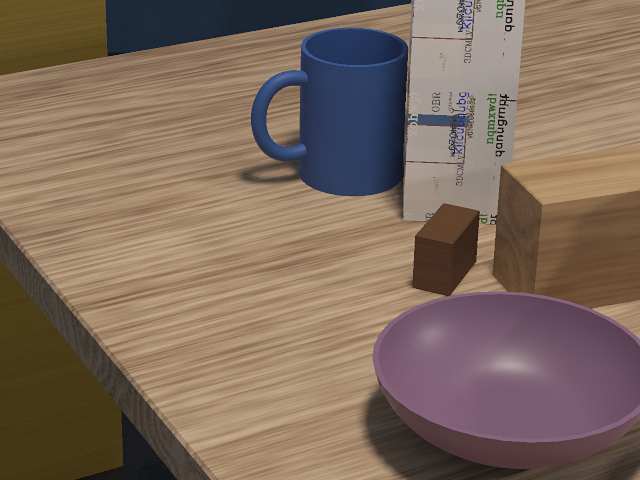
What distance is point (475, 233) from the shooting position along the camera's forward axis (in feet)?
3.392

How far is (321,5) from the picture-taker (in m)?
3.482

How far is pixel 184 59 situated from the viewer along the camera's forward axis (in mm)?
1332

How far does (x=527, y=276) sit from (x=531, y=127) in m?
0.265

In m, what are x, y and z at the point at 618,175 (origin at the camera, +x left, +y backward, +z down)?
(-0.172, -0.990, -0.037)

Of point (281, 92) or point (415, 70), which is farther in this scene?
point (281, 92)

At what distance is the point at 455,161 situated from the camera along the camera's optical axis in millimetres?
1075

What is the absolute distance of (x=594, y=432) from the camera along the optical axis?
32.23 inches

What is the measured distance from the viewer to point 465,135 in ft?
3.499

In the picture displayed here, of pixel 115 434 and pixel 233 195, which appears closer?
pixel 233 195

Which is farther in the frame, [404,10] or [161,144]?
[404,10]

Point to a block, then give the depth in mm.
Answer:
(445, 249), 998 mm

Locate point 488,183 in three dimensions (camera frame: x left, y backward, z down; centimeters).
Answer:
(-10.6, -108.1, -3.5)

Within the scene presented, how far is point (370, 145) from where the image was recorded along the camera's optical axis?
1112 mm

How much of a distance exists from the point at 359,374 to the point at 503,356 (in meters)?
0.079

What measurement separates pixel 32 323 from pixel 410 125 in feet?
3.589

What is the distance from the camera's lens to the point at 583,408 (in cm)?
89.9

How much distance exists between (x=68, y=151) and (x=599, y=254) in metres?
0.390
